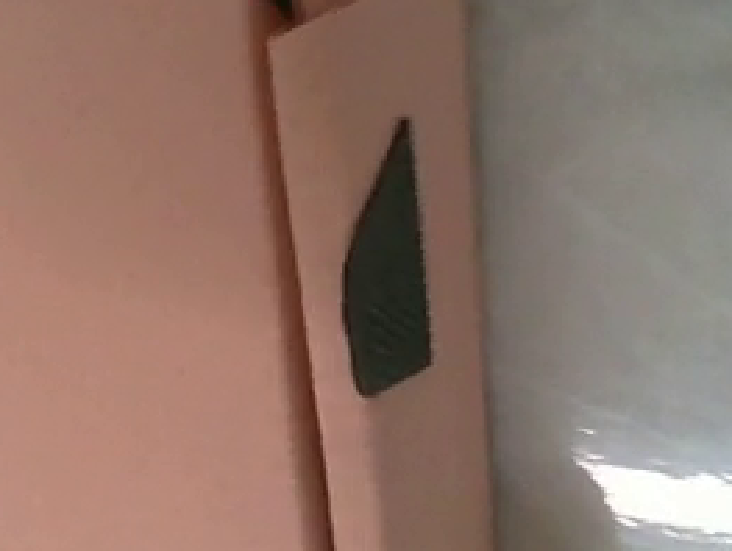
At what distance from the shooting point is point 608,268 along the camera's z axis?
0.144m

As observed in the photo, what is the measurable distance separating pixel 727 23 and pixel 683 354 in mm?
41

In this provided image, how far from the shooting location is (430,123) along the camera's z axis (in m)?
0.121

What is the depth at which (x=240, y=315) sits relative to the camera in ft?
0.364

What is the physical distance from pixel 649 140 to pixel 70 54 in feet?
0.226

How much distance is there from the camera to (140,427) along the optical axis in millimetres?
123

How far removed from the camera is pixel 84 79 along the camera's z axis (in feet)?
0.355

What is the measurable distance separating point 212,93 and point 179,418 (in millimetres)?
38

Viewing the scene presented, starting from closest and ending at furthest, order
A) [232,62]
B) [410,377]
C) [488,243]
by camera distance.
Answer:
1. [232,62]
2. [410,377]
3. [488,243]

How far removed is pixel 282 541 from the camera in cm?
12.0

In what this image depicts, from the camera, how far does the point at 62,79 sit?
0.359 ft

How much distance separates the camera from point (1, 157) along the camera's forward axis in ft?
0.384

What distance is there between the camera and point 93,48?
10.6 centimetres

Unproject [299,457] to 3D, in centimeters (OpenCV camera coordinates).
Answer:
(-0.7, 1.9, 11.6)

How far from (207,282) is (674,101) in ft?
0.197

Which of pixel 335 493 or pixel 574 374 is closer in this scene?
pixel 335 493

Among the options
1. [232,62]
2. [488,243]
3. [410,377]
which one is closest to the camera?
[232,62]

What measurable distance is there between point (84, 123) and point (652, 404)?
83mm

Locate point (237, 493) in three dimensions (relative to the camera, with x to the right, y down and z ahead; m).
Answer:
(-0.014, 0.024, 0.121)

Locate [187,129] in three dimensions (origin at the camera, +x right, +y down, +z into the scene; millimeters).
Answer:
(-17, -14, 105)

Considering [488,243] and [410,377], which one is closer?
[410,377]

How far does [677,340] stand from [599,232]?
0.017 meters

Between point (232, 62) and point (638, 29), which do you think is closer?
point (232, 62)
